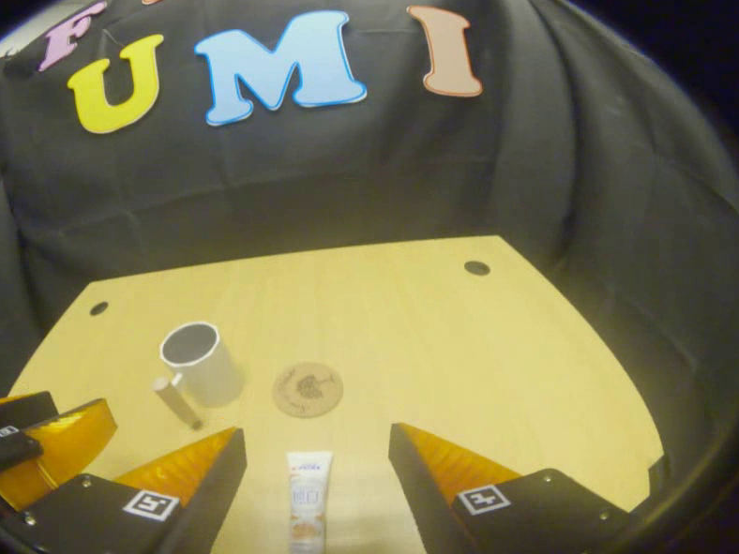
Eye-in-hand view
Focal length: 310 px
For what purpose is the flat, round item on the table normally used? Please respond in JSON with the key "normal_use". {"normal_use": "placing under a drink to protect the table surface"}
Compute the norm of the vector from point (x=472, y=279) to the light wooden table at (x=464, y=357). 8.0 inches.
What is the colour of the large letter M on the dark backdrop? Light blue
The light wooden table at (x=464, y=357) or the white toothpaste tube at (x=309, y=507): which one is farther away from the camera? The light wooden table.
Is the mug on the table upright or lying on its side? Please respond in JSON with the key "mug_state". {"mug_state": "upright"}
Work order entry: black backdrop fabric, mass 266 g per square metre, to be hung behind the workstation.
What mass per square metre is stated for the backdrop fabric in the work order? 266 g per square metre
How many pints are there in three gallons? 24 pints
